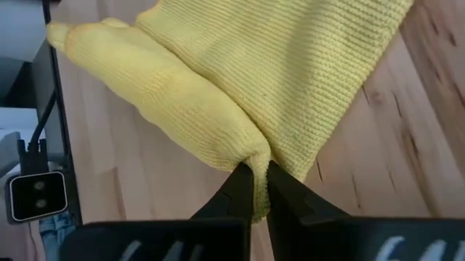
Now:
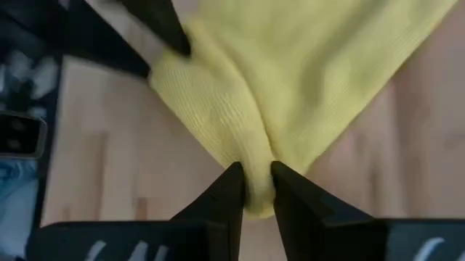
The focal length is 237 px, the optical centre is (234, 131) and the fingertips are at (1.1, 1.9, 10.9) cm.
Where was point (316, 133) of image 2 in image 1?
[316, 117]
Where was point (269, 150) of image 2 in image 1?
[267, 147]
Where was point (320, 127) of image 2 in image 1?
[320, 108]
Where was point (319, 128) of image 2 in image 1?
[318, 110]
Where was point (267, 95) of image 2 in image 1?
[249, 87]
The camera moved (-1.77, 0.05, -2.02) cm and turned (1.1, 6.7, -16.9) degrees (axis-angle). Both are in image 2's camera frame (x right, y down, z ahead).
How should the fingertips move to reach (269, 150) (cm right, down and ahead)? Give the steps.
Match in image 1: (267, 147)
Lens distortion: small
With the camera's turn undone = (267, 147) rotated by (-1.1, -6.7, 16.9) degrees = (233, 156)
Shift in x = 233 - 269 = -36 px
Pixels from centre = 233 - 234 = -1 px
Depth = (focal length * move right - pixels from centre * move ahead) / shift = (237 * (-1.77) - (-1) * (-2.02)) / (-36) = (-419.49 - 2.02) / (-36) = -421.51 / (-36) = 11.7 cm
Right of the camera = (x - centre x) * depth / focal length = (269 - 234) * 11.7 / 237 = 1.7 cm
Down from the camera = (y - centre y) * depth / focal length = (150 - 131) * 11.7 / 237 = 0.9 cm
Offset = (right, down, depth) - fingertips = (1.7, 0.9, 11.7) - (1.1, 1.9, 10.9) = (0.6, -1.0, 0.8) cm
Would the fingertips close on that exact spot? maybe
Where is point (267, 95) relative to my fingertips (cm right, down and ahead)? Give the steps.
Match in image 1: (249, 87)
Lens distortion: small
With the camera's turn undone = (249, 87) rotated by (-1.1, -6.7, 16.9) degrees = (233, 94)
Shift in x = 233 - 267 = -34 px
Pixels from centre = 233 - 234 = -1 px
Depth = (focal length * move right - pixels from centre * move ahead) / shift = (237 * (-1.77) - (-1) * (-2.02)) / (-34) = (-419.49 - 2.02) / (-34) = -421.51 / (-34) = 12.4 cm
Right of the camera = (x - centre x) * depth / focal length = (267 - 234) * 12.4 / 237 = 1.7 cm
Down from the camera = (y - centre y) * depth / focal length = (95 - 131) * 12.4 / 237 = -1.9 cm
Offset = (right, down, depth) - fingertips = (1.7, -1.9, 12.4) - (1.1, 1.9, 10.9) = (0.6, -3.8, 1.5) cm
Would the fingertips close on that exact spot? no
